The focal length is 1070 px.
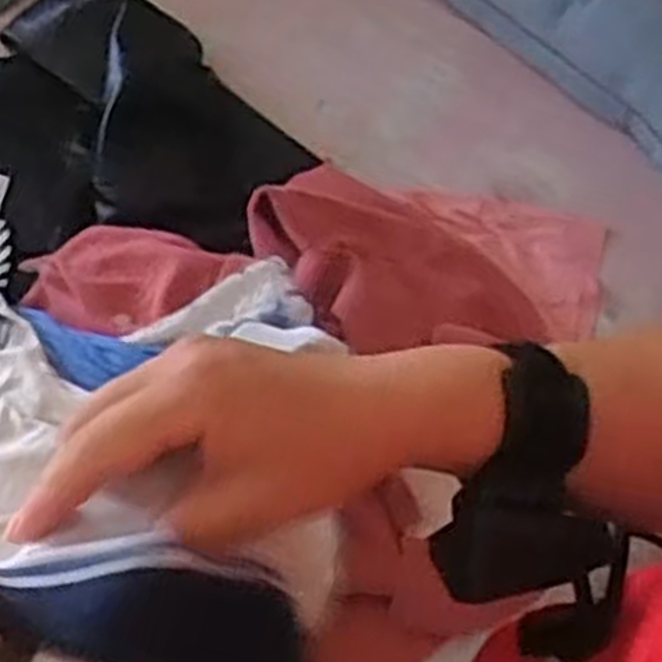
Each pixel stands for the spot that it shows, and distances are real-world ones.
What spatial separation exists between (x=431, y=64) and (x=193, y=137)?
32.2 centimetres

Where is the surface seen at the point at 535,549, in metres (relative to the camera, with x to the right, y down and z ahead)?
(0.080, 0.084, 0.426)

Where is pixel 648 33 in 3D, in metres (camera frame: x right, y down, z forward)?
(0.359, -0.335, 1.172)

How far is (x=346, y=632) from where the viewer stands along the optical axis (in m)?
0.943

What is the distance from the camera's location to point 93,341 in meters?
0.968

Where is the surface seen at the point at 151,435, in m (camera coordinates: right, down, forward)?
(-0.061, 0.035, 0.376)

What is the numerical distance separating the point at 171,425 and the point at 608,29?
38.10 inches

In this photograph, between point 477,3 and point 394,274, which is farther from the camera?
point 477,3

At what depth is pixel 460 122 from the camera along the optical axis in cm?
123.5

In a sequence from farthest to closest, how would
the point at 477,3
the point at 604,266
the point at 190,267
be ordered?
the point at 477,3
the point at 604,266
the point at 190,267

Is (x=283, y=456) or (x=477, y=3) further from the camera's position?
(x=477, y=3)

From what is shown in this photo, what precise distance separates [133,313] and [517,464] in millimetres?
632

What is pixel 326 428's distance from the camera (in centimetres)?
38.5

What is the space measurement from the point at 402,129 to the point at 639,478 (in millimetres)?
849

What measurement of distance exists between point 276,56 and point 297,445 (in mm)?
962

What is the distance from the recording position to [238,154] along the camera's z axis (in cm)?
114.8

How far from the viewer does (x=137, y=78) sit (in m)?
1.137

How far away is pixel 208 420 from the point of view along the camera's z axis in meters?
0.374

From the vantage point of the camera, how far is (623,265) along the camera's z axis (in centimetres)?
115.3

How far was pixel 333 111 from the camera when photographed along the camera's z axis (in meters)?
1.226

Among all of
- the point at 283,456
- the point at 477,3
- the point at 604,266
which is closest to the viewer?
the point at 283,456

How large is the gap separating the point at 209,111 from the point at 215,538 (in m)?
0.852

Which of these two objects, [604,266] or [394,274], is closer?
[394,274]
